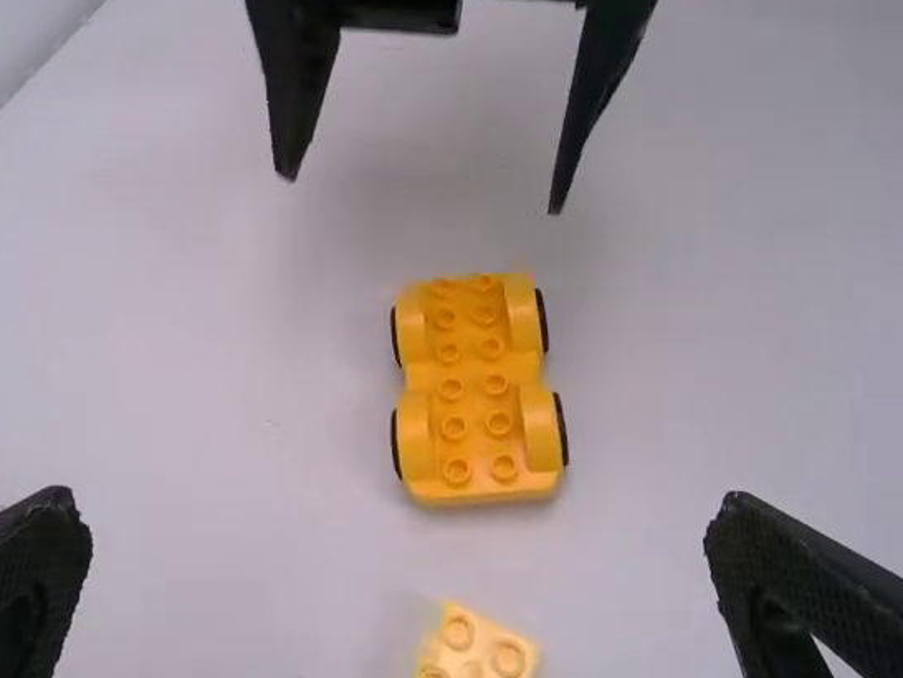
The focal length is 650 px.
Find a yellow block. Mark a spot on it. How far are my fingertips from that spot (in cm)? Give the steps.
Where the fingertips would meet: pixel (394, 526), depth ≈ 9.5 cm
Yellow block: pixel (478, 430), depth ≈ 23.2 cm
Forward = object depth - fingertip depth = 23.2 - 9.5 = 13.7 cm
Right of the fingertips ≈ 3.1 cm
Down from the fingertips ≈ 1.5 cm
Total distance = sqrt(forward^2 + right^2 + down^2) = sqrt(13.7^2 + 3.1^2 + 1.5^2) = 14.1 cm
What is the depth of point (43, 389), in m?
0.307
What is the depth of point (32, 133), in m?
0.453
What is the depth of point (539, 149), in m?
0.344
